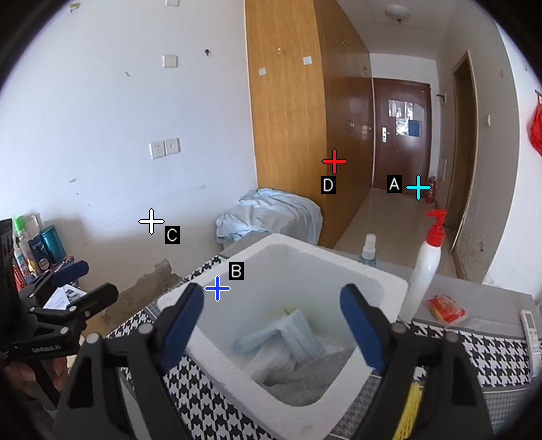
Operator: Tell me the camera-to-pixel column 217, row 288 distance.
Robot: 20.0 cm.
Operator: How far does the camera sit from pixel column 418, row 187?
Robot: 287.3 cm.
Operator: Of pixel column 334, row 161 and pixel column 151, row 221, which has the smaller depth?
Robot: Pixel column 151, row 221.
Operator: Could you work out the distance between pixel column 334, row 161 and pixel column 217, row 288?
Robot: 143.8 cm.
